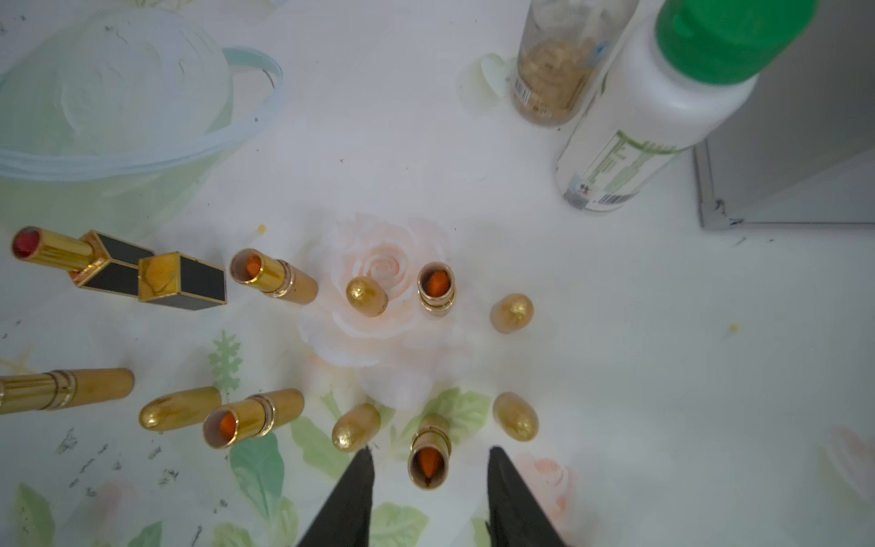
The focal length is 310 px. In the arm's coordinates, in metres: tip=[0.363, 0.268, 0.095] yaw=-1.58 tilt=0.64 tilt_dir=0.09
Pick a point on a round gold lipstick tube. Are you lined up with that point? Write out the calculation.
Round gold lipstick tube: at (428, 466)
Spot straight below the gripper: (441, 405)
Gap right in the image ≈ -0.004 m
Gap up in the image ≈ -0.013 m
Image right, in the arm's axes = (cos(yaw), sin(yaw)) = (cos(-1.58), sin(-1.58)) = (-0.009, -1.000)
Image up, in the arm's axes = (-sin(yaw), cos(yaw)) = (1.000, -0.009)
Move = gap right × image right + gap up × image up = -0.004 × (-0.009, -1.000) + (-0.013) × (1.000, -0.009) = (-0.013, 0.004) m
New position = tip + move = (0.363, 0.268) + (-0.013, 0.004) = (0.350, 0.272) m
Distance to move = √((-0.013)² + 0.004²) = 0.014 m
Lined up (within 0.02 m)? 0.014 < 0.02, so yes
